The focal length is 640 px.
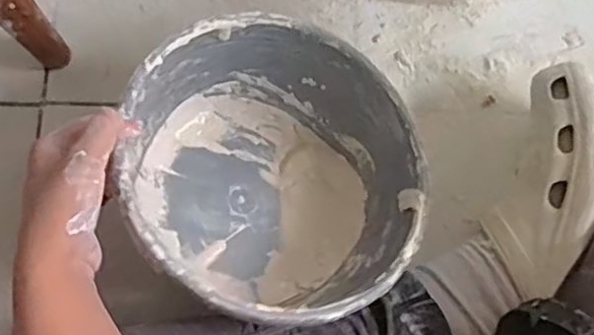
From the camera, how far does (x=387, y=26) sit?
0.638m

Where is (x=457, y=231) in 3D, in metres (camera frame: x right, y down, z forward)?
(0.147, 0.058, 0.597)

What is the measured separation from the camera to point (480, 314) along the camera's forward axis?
1.681ft

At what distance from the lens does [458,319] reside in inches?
20.01

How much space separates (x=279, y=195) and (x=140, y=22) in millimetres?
219

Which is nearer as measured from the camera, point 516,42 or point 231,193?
point 231,193

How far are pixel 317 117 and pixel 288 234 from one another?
111 mm

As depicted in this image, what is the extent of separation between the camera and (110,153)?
40.6 cm

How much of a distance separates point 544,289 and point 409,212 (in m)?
0.115

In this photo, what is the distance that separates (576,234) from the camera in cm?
49.7

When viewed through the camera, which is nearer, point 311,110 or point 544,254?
point 544,254

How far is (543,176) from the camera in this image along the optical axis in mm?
524

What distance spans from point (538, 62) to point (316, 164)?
240 mm

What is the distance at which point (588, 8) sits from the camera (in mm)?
652

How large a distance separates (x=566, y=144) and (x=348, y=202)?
7.09 inches

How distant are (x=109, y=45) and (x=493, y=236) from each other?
39.3 centimetres

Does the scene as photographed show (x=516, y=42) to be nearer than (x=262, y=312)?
No

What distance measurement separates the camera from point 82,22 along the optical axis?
627 millimetres

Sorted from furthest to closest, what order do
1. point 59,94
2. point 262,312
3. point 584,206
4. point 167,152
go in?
point 59,94 > point 167,152 > point 584,206 > point 262,312

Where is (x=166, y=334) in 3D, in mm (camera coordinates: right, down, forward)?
(-96, 123, 463)

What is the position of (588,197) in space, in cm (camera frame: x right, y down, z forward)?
(22.1, 2.3, 50.2)

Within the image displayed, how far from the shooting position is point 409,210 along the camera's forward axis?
19.75 inches

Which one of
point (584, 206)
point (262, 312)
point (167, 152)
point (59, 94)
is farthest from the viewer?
point (59, 94)
